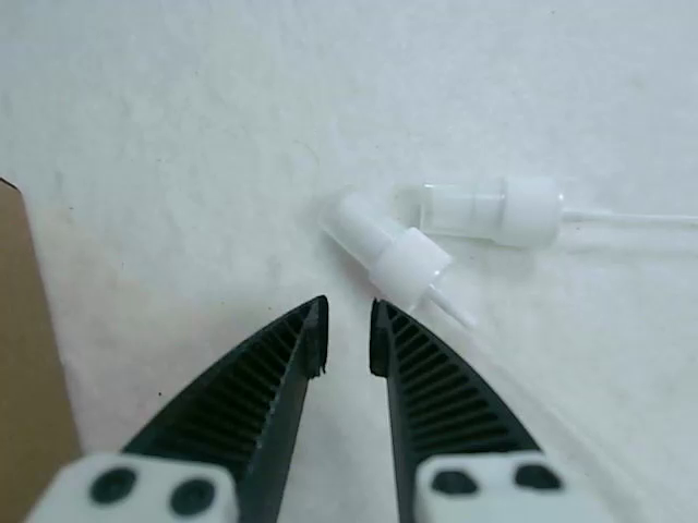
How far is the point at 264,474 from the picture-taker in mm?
88

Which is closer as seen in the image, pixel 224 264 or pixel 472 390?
pixel 472 390

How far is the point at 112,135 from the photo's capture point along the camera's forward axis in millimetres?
196

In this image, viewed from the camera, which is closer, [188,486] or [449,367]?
[188,486]

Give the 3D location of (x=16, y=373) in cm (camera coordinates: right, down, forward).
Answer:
(-10.2, 3.3, 14.7)

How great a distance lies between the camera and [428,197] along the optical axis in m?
0.162

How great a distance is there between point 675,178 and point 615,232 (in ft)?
0.099

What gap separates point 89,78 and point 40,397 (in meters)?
0.130

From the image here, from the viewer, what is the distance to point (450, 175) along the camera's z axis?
17.8 cm

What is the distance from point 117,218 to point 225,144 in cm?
4.9

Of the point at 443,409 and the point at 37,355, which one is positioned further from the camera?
the point at 37,355

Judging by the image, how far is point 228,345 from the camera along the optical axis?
168 millimetres

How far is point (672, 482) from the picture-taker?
145mm

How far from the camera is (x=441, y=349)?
0.383 ft

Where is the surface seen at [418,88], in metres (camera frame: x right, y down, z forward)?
(0.023, -0.067, 0.190)

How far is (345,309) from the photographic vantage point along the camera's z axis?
0.168 meters

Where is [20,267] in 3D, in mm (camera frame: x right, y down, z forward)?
(-117, 2, 171)

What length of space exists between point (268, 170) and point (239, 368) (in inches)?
3.89

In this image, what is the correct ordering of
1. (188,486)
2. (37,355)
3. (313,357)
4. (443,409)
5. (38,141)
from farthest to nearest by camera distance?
(38,141) → (37,355) → (313,357) → (443,409) → (188,486)

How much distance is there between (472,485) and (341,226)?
0.102 m

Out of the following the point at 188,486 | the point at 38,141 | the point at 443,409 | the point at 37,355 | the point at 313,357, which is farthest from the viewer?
the point at 38,141

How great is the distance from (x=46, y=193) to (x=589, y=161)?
0.668 ft

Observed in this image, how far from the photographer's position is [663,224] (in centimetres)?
16.6
